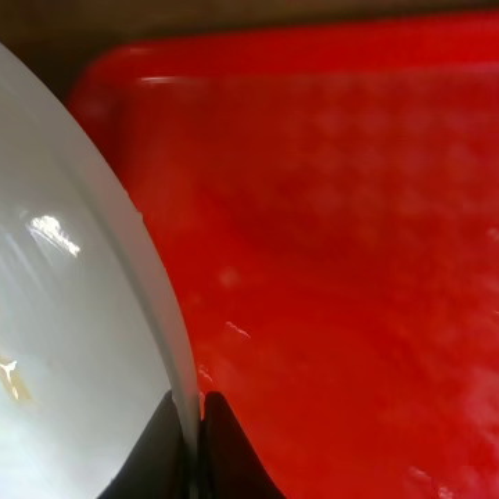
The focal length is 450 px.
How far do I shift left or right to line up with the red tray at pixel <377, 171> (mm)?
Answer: It's 81 millimetres to the right.
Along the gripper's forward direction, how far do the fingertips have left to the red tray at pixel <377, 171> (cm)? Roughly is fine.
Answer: Estimated 12 centimetres.
